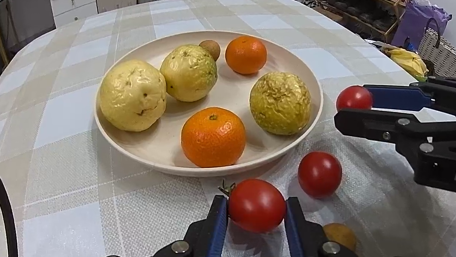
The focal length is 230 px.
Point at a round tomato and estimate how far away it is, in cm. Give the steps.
Pixel: (257, 205)
Endpoints: (256, 178), (256, 233)
Size in the image = 233 − 178 = 55 px
True size ≈ 2.9 cm
Distance = focal length × true size / size in the image = 230 × 2.9 / 55 = 12.1 cm
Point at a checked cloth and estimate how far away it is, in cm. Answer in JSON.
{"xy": [73, 208], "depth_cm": 13.4}
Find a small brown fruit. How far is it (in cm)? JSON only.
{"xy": [341, 235], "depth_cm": 11.6}
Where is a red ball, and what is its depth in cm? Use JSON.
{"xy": [354, 98], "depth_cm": 16.5}
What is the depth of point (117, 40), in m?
0.319
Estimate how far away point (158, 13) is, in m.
0.416
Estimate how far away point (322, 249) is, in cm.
7.6
